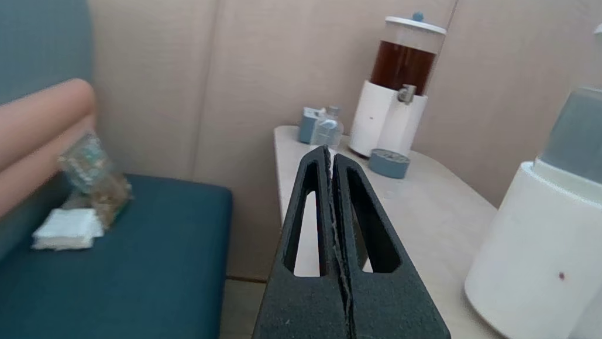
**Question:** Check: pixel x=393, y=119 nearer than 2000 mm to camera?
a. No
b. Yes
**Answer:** b

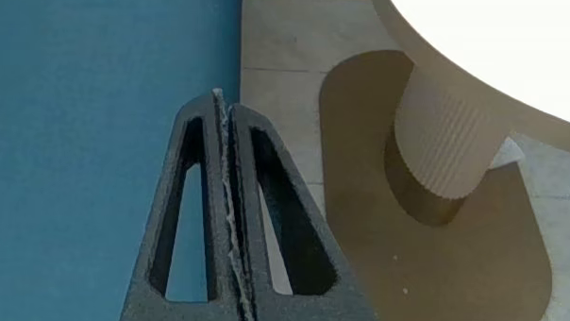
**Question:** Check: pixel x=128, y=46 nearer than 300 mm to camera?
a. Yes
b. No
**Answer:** b

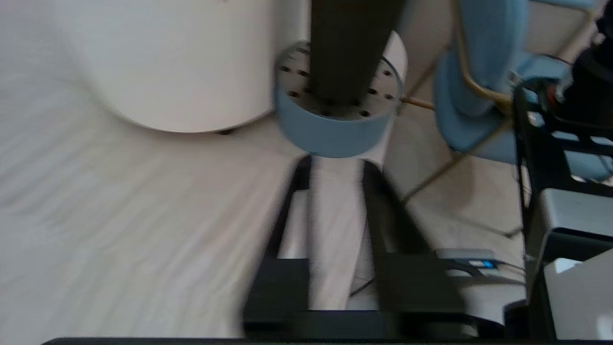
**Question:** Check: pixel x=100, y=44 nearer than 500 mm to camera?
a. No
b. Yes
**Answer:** b

